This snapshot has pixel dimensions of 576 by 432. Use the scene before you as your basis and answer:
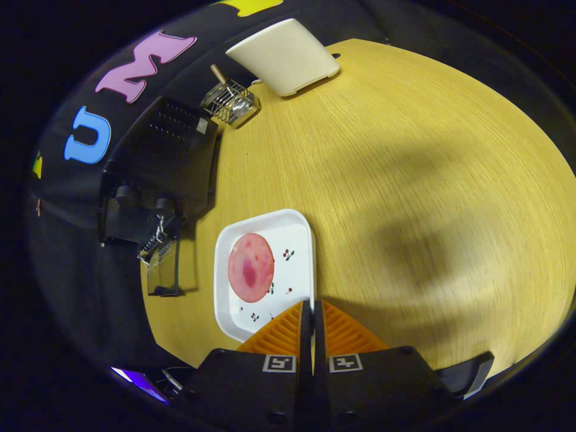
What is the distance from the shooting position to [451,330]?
0.083 meters

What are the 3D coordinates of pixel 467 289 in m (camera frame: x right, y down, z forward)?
(0.128, 0.061, 0.088)

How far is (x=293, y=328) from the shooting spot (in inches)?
4.03

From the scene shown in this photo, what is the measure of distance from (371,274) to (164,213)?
28.5 centimetres

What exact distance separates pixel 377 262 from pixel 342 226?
4.7cm

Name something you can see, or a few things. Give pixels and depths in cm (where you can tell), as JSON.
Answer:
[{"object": "wooden table", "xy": [406, 180], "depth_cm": 14.0}, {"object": "cream rectangular board", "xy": [286, 57]}, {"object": "black toaster oven", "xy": [166, 162], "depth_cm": 24.8}, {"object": "wooden handle", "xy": [219, 74]}, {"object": "white square plate", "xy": [292, 234], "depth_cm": 19.5}]

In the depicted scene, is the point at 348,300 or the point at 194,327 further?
the point at 194,327

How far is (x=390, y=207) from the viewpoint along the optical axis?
144mm

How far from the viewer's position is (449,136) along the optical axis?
0.119 m

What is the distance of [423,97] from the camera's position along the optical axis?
13.8cm

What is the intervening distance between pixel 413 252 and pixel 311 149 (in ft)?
0.543

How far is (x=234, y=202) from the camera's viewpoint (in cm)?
27.8

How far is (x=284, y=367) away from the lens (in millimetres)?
57

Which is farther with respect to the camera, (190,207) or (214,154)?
(214,154)

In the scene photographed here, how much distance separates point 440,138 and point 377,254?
13.6 cm

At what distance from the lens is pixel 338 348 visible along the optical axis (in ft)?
0.246

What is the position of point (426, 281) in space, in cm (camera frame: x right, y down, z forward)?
(10.1, 5.6, 11.1)

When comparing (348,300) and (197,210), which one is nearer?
(348,300)
